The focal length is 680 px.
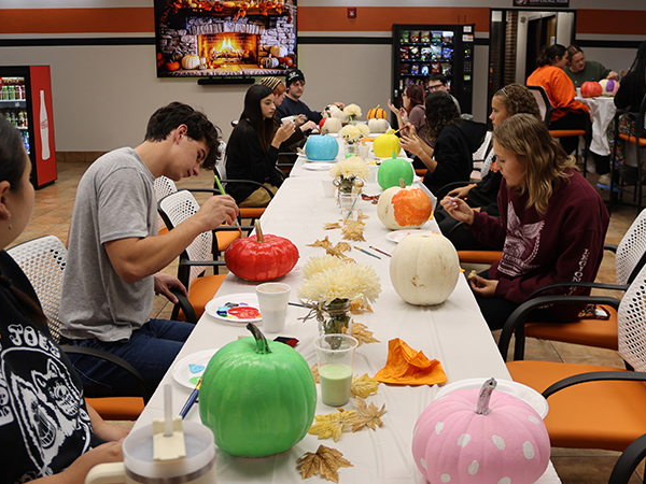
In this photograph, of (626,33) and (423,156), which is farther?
(626,33)

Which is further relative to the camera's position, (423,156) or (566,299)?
(423,156)

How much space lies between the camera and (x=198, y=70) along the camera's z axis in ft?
32.9

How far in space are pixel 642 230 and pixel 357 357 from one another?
153 centimetres

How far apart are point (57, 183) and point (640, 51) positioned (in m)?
7.02

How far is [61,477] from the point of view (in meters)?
1.13

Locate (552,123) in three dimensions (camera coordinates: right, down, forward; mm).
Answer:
(2576, -1333, 7530)

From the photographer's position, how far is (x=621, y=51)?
10.2 metres

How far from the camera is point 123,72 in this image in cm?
1015

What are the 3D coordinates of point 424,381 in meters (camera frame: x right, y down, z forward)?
(0.23, 0.32, 1.54)

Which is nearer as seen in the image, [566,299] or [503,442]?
[503,442]

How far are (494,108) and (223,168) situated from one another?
6.69 ft

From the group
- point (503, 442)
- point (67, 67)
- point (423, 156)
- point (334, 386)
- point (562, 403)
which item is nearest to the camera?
point (503, 442)

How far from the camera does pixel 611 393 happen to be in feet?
6.68

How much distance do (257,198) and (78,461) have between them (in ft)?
12.0

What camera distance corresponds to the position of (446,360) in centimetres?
166

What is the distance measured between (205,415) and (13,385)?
13.4 inches

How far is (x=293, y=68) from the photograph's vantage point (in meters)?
10.1

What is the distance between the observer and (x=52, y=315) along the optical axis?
2.26 meters

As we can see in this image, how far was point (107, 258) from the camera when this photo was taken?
2134mm

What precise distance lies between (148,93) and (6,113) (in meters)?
2.30

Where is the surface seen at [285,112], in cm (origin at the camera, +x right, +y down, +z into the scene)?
(-38, -132, 689)

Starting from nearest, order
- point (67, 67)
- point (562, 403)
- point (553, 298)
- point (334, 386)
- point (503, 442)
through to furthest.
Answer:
point (503, 442), point (334, 386), point (562, 403), point (553, 298), point (67, 67)
